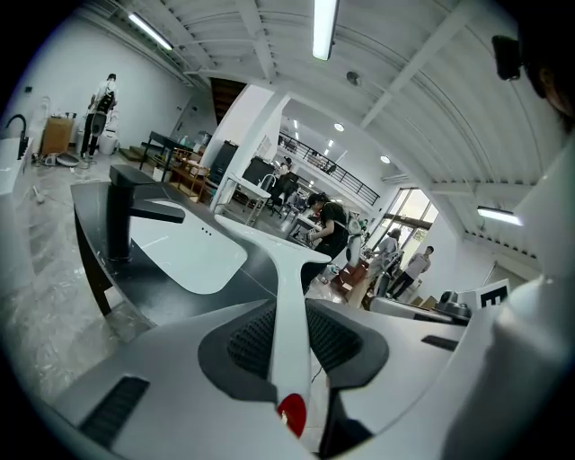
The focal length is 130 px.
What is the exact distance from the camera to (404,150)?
5.764ft

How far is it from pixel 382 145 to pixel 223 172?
2986 millimetres

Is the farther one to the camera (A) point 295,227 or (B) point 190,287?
(A) point 295,227

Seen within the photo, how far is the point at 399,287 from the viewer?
2.511 metres

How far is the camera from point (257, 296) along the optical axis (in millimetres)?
322

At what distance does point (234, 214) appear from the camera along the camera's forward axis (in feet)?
7.006

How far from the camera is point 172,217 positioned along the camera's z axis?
207mm

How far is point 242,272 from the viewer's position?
37.5 centimetres

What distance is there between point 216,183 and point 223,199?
57.5 cm

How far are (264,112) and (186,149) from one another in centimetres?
162.0

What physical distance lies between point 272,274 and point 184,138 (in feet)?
10.103

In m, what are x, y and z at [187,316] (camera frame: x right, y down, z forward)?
(-0.176, 0.148, 0.180)

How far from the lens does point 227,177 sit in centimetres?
195.6

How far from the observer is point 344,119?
181.4 cm

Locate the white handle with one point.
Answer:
[288, 305]

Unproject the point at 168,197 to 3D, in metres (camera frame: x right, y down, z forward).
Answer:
(-0.527, -0.151, 0.468)

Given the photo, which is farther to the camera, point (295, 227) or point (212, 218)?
point (295, 227)
